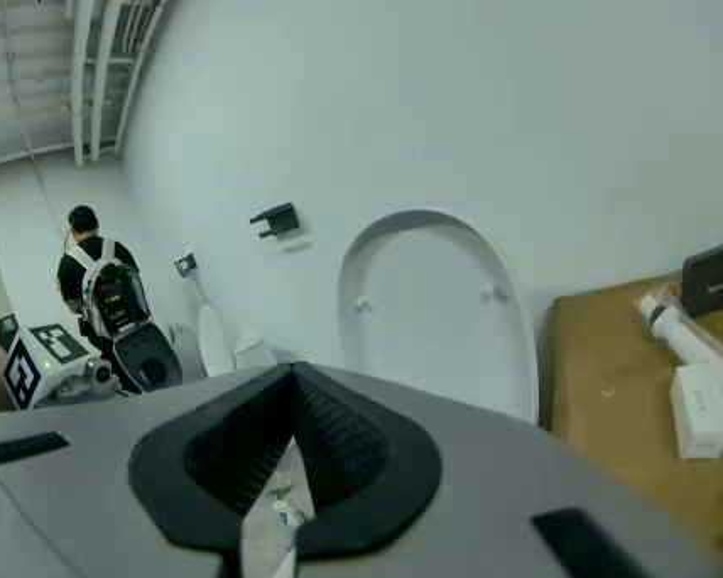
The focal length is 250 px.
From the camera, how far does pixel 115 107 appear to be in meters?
1.219

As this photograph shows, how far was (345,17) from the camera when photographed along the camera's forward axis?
478 mm

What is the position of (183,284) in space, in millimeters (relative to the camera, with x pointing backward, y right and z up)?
(-1767, -1435, -15)

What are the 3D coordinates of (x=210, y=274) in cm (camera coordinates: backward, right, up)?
(-145.4, -96.1, 6.6)

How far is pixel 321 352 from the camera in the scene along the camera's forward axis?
1151 millimetres

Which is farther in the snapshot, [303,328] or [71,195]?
[71,195]

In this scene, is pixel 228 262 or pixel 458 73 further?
pixel 228 262

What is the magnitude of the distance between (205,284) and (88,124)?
190.3cm

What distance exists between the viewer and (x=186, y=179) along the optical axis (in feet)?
3.849

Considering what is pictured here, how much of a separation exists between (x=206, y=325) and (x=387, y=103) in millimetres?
1155

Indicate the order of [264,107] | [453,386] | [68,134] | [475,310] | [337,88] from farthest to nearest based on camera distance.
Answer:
[68,134] > [264,107] > [337,88] > [453,386] > [475,310]

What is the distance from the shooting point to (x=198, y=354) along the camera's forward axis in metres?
1.736

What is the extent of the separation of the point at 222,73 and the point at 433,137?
3.100ft

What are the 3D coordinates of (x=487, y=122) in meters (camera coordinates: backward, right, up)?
(-0.499, 0.304, 0.353)

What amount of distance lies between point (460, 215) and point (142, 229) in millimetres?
2812

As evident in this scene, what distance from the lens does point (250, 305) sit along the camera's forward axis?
1.319 m

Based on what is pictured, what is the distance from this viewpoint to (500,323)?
0.440 metres

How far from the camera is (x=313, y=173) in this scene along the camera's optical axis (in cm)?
77.5

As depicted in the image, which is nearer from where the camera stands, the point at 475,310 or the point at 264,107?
the point at 475,310

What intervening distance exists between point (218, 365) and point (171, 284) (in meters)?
1.432

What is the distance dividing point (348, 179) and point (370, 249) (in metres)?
0.321

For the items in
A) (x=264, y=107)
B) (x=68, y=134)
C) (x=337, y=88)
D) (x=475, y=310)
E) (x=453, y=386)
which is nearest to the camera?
(x=475, y=310)

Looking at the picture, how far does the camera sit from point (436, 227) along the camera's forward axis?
0.452 m
